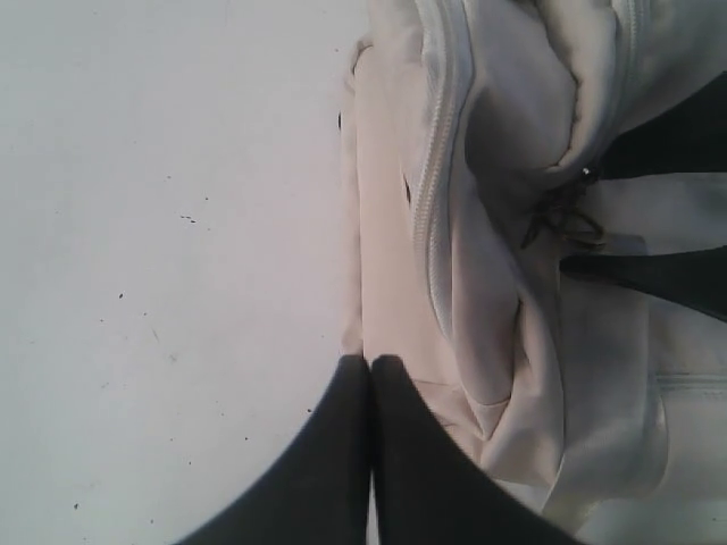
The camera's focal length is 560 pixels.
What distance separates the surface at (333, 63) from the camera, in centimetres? 38.9 cm
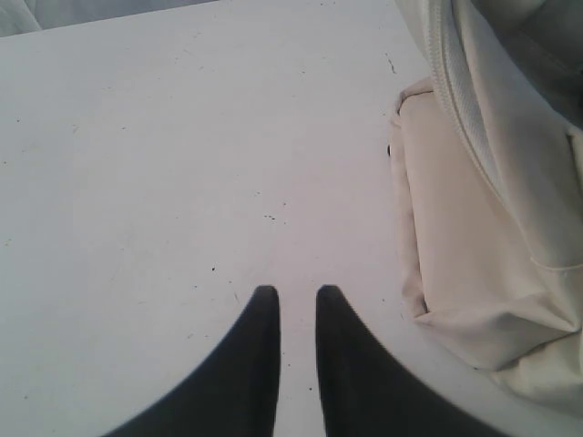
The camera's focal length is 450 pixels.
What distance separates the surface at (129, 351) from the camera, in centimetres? 28.0 cm
